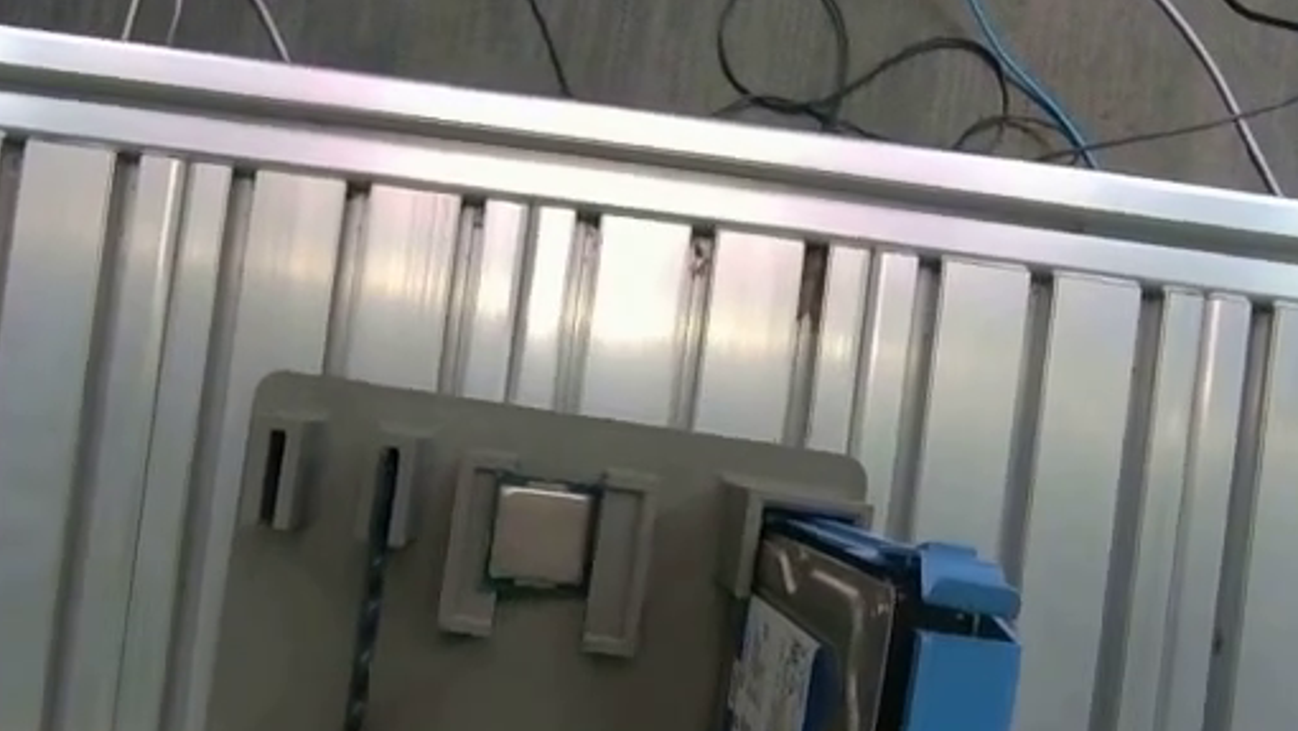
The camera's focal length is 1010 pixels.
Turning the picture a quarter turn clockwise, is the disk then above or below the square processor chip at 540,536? below
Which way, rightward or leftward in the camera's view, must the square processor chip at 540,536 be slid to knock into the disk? rightward
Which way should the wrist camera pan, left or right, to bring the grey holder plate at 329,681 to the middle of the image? left
